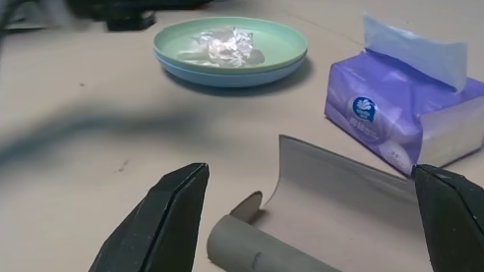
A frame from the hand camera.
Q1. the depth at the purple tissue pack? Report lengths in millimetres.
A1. 302

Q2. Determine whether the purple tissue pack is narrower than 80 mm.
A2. no

